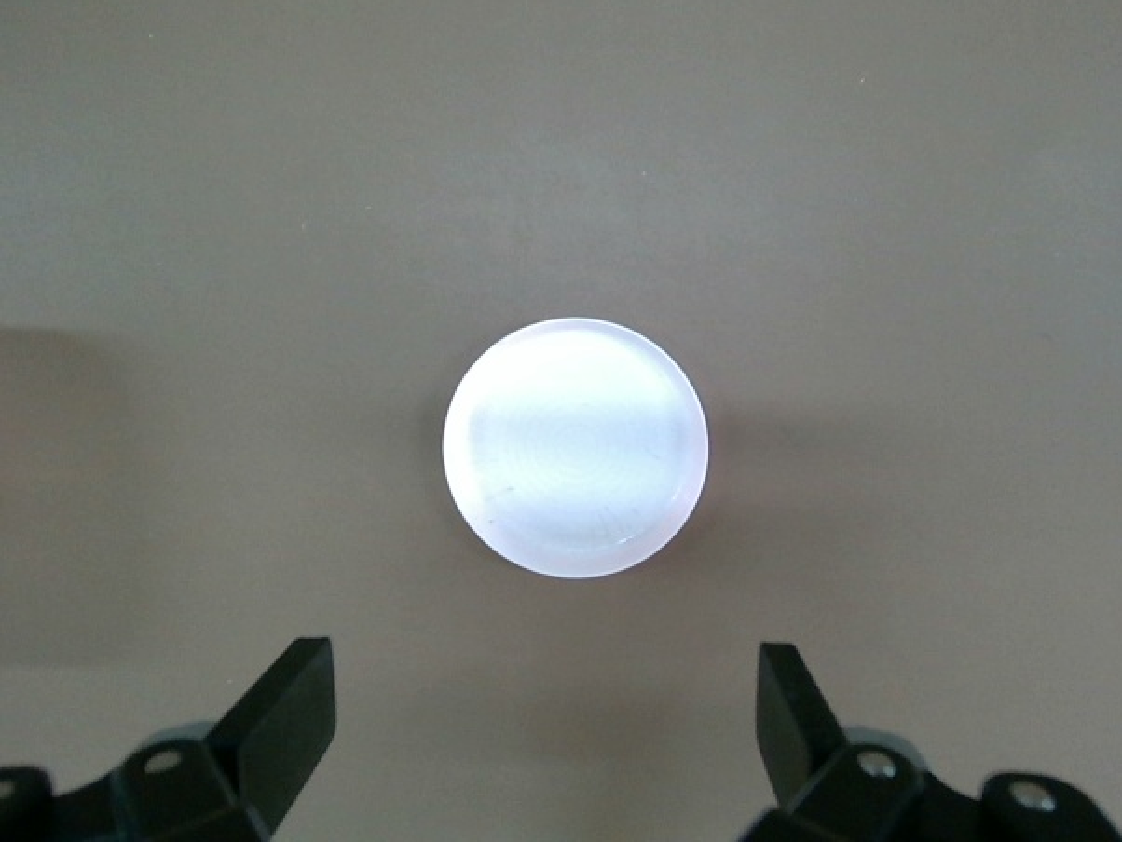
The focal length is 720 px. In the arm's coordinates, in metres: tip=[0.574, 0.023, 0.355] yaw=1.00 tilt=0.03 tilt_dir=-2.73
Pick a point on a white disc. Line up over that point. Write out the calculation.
White disc: pixel (573, 433)
Going straight down, the gripper lands at: (593, 432)
Offset right in the image ≈ -0.014 m
Offset up in the image ≈ -0.001 m
Image right, in the arm's axes = (cos(yaw), sin(yaw)) = (cos(1.00), sin(1.00)) = (0.540, 0.841)
Image up, in the arm's axes = (-sin(yaw), cos(yaw)) = (-0.841, 0.540)
Move = offset right × image right + offset up × image up = -0.014 × (0.540, 0.841) + (-0.001) × (-0.841, 0.540) = (-0.007, -0.012) m
Goal = tip + move = (0.574, 0.023) + (-0.007, -0.012) = (0.567, 0.011) m
Distance to move = √((-0.007)² + (-0.012)²) = 0.014 m
Lined up before moving (within 0.02 m)? 0.014 < 0.02, so yes
